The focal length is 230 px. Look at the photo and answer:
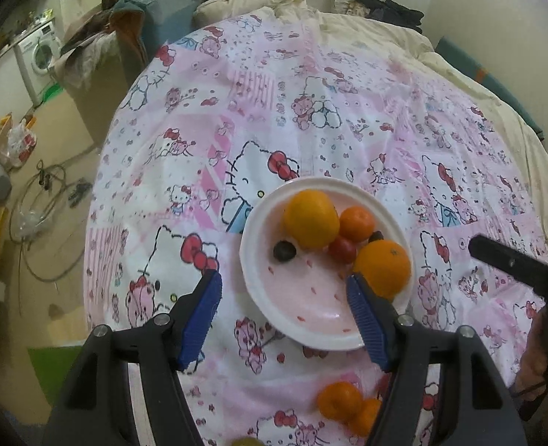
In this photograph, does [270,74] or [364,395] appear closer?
[364,395]

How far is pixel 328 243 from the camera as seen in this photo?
228 mm

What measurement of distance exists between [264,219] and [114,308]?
0.19 meters

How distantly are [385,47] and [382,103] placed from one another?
71.8cm

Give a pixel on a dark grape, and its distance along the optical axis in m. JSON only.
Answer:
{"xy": [284, 252], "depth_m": 0.230}

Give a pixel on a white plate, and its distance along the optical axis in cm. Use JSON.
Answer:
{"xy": [303, 304], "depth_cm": 21.9}

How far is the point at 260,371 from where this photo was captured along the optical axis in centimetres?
17.6

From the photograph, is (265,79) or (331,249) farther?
(265,79)

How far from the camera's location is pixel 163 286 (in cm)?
18.5

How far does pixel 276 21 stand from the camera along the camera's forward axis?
19.14 inches

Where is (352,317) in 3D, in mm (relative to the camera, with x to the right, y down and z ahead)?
(82, 100, 217)

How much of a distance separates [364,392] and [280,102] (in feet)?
1.42

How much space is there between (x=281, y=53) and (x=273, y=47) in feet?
0.13

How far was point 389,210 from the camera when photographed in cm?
26.3

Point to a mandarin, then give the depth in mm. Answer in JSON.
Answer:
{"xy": [356, 224], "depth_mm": 240}

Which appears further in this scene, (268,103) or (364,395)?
(268,103)

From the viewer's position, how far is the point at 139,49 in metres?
0.24

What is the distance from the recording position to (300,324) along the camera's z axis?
0.20 m

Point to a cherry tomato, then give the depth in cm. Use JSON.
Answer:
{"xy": [341, 250], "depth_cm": 23.2}

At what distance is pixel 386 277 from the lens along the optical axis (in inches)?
7.78

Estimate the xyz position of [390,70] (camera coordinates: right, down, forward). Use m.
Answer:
(0.350, -0.461, 0.510)
